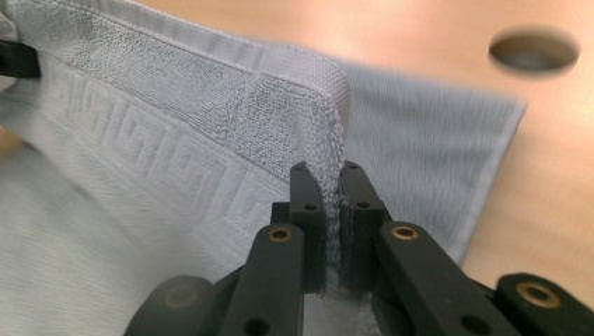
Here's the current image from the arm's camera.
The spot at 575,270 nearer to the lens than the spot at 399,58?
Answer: yep
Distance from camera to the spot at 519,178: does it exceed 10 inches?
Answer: nope
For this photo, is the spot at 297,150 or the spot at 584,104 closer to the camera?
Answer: I'd say the spot at 297,150.
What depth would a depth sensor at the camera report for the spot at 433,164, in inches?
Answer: About 6.4 inches from the camera.
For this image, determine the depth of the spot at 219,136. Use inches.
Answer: Somewhere near 6.7 inches.
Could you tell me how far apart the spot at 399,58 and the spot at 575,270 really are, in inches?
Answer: Close to 6.5 inches.
